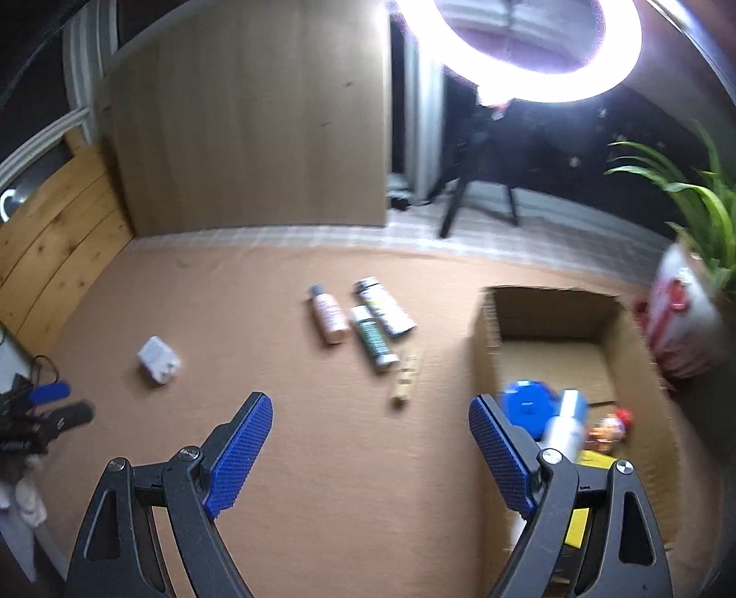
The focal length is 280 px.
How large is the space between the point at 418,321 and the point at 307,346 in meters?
0.110

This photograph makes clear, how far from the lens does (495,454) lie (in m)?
0.082

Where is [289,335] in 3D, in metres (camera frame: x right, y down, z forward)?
(-0.079, 0.016, 0.272)

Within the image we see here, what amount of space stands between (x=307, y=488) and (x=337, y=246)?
28.4cm

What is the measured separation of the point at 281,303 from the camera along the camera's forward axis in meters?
0.299

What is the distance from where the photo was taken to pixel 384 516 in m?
0.167

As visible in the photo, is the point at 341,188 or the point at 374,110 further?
the point at 341,188

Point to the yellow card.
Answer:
[580,520]

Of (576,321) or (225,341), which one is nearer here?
(576,321)

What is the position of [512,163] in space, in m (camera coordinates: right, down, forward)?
(0.254, -0.274, 0.400)

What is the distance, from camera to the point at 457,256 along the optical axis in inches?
13.26

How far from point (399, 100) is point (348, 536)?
1.768ft

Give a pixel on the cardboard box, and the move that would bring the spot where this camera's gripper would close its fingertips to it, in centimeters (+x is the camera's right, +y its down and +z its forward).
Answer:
[487, 349], offset (8.5, -1.4, 6.3)

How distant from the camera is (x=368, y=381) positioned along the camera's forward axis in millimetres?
238

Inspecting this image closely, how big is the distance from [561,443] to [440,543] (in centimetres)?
11.0

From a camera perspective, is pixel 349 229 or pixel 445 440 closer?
pixel 445 440

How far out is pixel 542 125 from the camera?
329 millimetres

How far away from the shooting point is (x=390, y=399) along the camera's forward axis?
226 mm

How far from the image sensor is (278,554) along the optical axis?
146 millimetres
